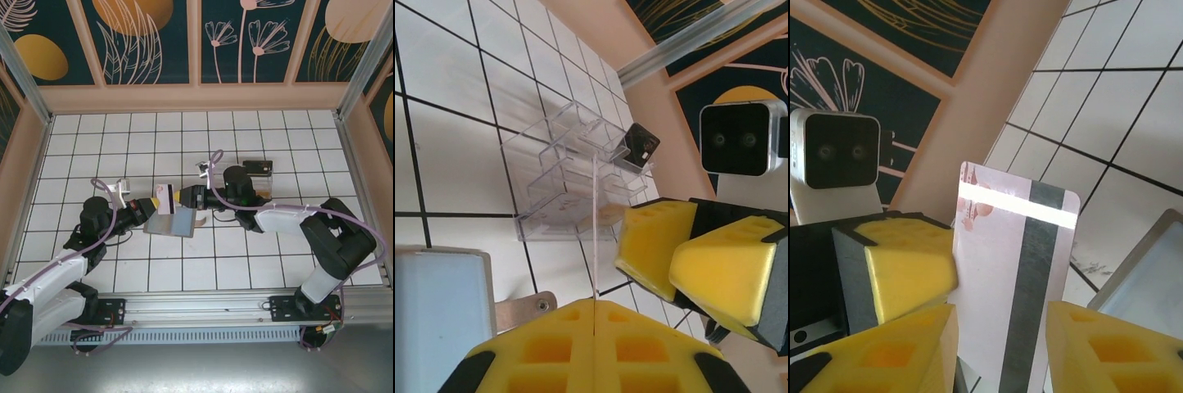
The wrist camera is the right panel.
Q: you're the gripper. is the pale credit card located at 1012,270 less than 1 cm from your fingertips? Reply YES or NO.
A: NO
